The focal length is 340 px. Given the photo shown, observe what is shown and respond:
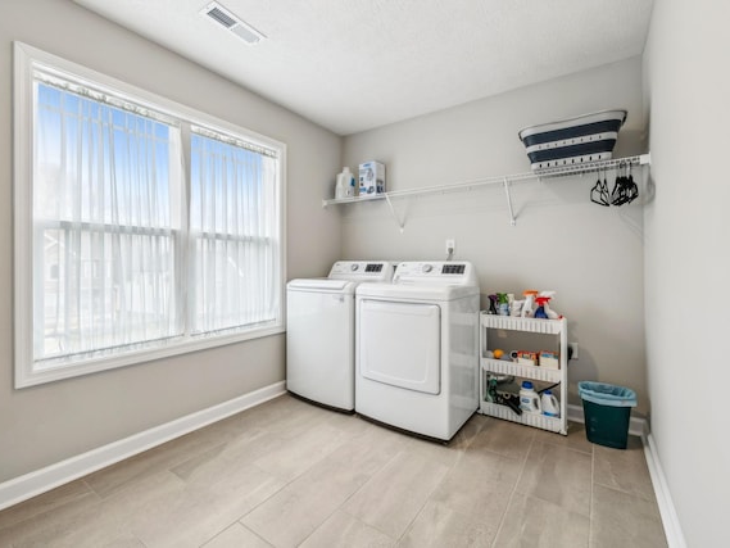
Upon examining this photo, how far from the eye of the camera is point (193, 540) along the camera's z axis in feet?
4.38

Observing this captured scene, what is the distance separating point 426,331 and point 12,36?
2.53m

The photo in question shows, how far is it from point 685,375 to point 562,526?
0.78 m

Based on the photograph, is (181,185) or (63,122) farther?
(181,185)

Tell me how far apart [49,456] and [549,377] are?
281 cm

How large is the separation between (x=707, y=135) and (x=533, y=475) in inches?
64.5

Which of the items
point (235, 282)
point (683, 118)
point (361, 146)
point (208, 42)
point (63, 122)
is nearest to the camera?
point (683, 118)

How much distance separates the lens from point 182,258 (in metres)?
2.20

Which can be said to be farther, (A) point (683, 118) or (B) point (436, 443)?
(B) point (436, 443)

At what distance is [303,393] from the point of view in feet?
8.95

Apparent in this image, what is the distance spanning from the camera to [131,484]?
5.47 ft

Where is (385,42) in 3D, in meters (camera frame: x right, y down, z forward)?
(0.12, -1.40, 2.08)

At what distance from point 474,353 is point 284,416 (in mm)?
1439

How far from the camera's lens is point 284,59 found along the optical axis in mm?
2223

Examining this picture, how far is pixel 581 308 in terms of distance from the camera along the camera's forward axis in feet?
7.91

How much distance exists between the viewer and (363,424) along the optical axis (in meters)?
2.37

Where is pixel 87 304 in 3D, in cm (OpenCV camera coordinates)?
(-148, 16, 177)

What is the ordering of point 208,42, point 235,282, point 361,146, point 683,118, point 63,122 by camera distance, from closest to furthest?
point 683,118
point 63,122
point 208,42
point 235,282
point 361,146

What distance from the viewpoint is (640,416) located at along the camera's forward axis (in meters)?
2.20

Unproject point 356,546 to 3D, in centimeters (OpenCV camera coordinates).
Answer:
(-4, 106, 133)

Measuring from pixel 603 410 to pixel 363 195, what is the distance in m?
2.33

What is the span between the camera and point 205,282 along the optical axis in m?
2.33

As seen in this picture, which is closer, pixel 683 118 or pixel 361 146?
pixel 683 118
